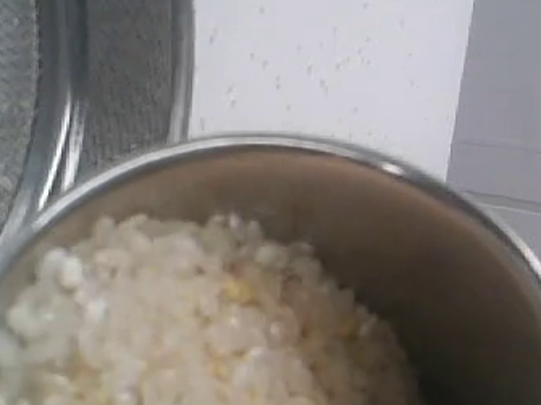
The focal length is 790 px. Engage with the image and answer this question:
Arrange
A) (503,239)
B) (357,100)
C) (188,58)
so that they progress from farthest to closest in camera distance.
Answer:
(357,100)
(188,58)
(503,239)

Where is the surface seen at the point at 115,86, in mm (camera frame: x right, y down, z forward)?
(-45, -33, 232)

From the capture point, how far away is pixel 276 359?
0.110m

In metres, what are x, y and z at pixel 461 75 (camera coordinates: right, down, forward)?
(0.113, -0.075, 0.477)

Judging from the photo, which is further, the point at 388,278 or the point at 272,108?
the point at 272,108

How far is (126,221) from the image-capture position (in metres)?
0.107

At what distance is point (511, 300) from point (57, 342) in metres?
0.056

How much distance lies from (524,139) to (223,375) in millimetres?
760

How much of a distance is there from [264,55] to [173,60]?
112 mm

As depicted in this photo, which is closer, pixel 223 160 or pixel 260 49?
pixel 223 160

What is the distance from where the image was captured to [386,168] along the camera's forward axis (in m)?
0.104

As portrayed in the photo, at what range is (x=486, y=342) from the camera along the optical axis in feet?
0.341

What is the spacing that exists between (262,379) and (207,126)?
0.674 feet

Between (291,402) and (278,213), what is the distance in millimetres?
27

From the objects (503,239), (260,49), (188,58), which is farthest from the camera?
(260,49)

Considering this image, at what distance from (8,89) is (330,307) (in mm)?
149

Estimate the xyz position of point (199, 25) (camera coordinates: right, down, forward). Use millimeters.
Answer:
(-26, -65, 296)

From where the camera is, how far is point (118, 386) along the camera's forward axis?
0.099 meters

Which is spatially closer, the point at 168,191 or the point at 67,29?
the point at 168,191

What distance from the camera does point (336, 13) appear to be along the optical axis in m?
0.365

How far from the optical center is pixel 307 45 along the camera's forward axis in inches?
13.83

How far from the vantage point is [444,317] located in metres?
0.110

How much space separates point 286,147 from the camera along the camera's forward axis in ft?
0.345
